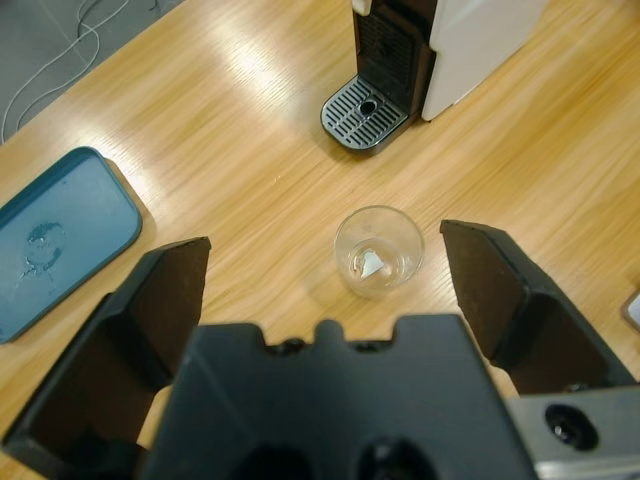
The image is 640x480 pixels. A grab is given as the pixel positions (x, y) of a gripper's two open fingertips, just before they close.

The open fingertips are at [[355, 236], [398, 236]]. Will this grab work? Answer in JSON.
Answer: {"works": false, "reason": "too_narrow"}

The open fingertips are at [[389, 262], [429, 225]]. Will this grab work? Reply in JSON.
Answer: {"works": true}

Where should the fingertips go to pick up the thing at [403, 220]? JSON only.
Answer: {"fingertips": [[329, 235], [426, 237]]}

